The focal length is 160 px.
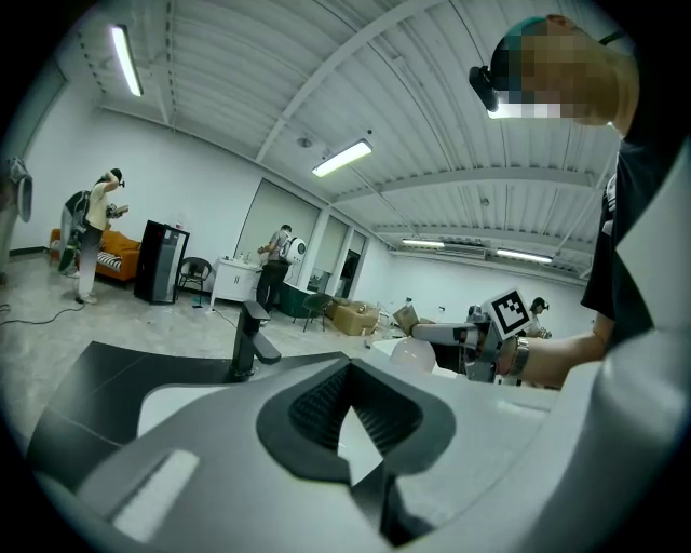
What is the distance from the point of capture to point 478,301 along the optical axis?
3469 mm

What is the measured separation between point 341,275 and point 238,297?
267.4 cm

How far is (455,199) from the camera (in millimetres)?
2249

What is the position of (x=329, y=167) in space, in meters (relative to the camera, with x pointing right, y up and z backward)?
(-0.248, 1.581, -2.073)

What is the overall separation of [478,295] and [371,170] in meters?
3.87

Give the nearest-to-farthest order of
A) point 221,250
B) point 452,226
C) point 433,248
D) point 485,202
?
1. point 485,202
2. point 221,250
3. point 452,226
4. point 433,248

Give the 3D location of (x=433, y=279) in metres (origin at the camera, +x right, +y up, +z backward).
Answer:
(2.471, -0.034, -4.353)

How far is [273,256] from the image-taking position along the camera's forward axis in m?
2.47

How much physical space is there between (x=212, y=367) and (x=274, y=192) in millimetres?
3591

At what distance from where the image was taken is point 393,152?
71.40 inches

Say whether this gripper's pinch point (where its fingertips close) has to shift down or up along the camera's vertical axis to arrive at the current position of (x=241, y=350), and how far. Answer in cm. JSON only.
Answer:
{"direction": "down", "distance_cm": 11.2}

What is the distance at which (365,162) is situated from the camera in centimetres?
217.0

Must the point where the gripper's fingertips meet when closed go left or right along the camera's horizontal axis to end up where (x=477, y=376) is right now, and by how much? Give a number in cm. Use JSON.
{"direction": "right", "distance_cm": 19.0}

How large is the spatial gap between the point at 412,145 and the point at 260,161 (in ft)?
8.40

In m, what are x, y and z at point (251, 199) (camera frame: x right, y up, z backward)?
(-1.861, 1.529, -2.716)

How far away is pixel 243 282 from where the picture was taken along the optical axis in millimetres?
2463

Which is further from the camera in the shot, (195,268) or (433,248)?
(433,248)

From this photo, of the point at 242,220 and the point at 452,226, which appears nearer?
the point at 242,220

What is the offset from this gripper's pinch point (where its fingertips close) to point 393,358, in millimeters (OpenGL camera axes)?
(75, -90, -160)

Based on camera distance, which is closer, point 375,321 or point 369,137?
point 369,137

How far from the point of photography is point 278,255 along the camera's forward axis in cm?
246.9

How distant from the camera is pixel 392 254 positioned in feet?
16.23

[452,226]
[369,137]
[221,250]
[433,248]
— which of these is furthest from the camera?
[433,248]

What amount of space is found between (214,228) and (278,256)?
1.38 m

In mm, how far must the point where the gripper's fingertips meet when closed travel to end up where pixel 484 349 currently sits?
202

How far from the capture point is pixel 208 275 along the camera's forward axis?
2.33 metres

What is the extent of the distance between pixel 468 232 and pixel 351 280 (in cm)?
313.8
